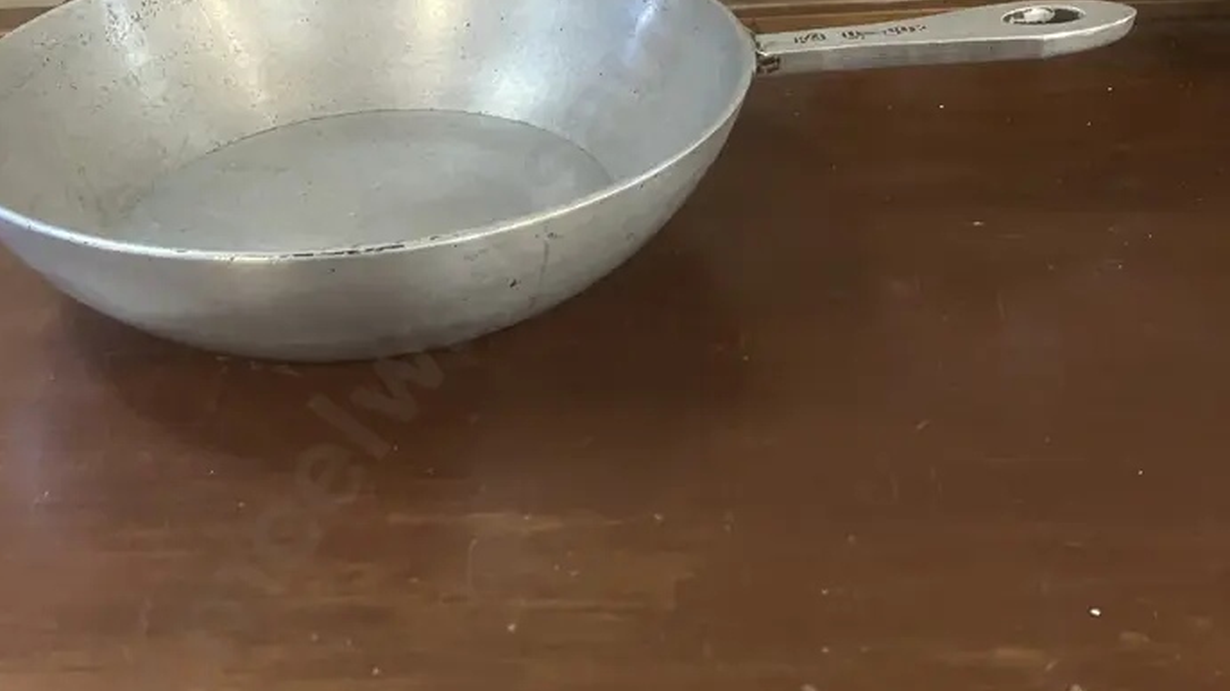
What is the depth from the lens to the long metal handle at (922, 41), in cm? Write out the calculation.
Edges: (755, 48), (1134, 24)
Physical size across the line of sight ≈ 15.2 cm
Size in the image = √((1134 − 755)² + (48 − 24)²) = 380 px
Focal length ≈ 1480 px
Distance = focal length × physical size ÷ size in the image = 1480 × 15.2 ÷ 380 = 59.2 cm
